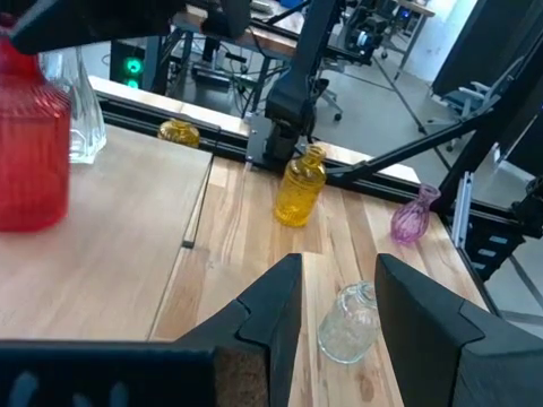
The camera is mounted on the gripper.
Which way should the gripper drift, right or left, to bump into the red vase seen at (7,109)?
left
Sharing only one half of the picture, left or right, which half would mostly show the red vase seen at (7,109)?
left
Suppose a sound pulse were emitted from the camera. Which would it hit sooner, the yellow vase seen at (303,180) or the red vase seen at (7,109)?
the red vase
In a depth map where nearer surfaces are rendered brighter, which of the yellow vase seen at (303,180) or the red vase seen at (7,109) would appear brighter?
the red vase
